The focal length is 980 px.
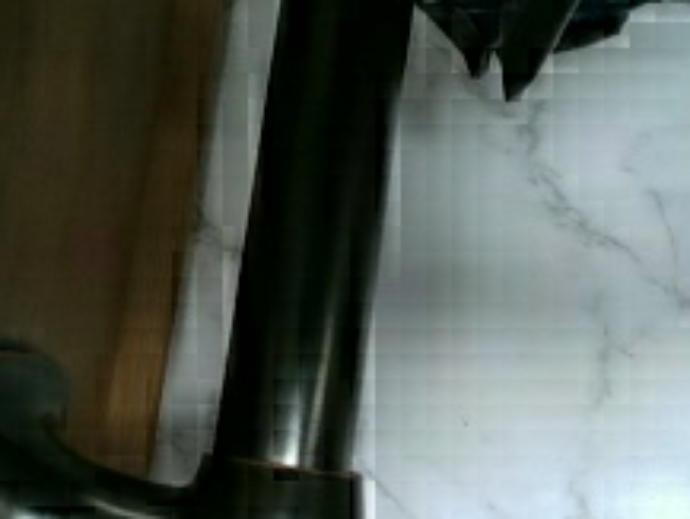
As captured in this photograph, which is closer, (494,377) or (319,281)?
(319,281)

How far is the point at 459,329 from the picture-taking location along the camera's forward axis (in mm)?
220

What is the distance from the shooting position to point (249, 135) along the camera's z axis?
226 millimetres

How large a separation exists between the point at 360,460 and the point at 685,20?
0.12 meters

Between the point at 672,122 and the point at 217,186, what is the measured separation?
103 millimetres

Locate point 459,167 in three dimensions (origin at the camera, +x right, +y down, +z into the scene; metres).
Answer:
(0.026, -0.021, 0.225)

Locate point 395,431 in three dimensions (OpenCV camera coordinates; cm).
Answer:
(1.1, 3.8, 21.8)

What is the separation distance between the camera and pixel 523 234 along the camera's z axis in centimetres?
22.1

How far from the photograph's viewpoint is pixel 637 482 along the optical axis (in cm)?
21.1

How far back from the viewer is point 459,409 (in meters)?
0.22

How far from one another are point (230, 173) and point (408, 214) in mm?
42

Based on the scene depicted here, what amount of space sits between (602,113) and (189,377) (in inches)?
4.35

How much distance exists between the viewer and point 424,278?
0.22m

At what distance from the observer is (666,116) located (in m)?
0.22

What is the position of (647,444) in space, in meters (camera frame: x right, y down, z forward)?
(0.064, 0.039, 0.212)

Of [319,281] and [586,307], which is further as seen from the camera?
[586,307]

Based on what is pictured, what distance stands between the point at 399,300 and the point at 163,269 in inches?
2.09

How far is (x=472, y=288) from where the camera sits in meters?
0.22

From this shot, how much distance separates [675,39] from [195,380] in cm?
13.2

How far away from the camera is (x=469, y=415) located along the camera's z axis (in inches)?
8.54

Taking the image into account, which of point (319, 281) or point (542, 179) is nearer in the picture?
point (319, 281)
